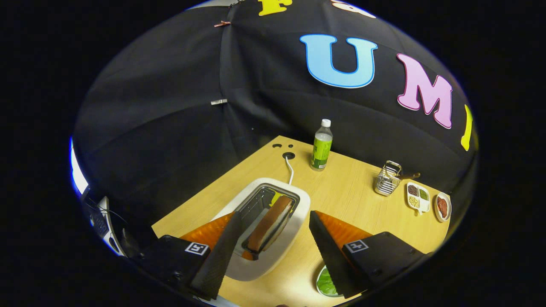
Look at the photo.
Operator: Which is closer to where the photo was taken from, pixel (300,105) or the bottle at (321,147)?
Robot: bottle at (321,147)
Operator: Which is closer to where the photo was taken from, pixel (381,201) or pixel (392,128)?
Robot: pixel (381,201)
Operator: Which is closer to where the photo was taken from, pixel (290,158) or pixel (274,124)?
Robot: pixel (290,158)
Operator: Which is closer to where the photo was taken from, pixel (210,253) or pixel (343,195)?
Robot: pixel (210,253)
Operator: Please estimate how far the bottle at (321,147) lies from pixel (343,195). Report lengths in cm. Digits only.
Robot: 20.3
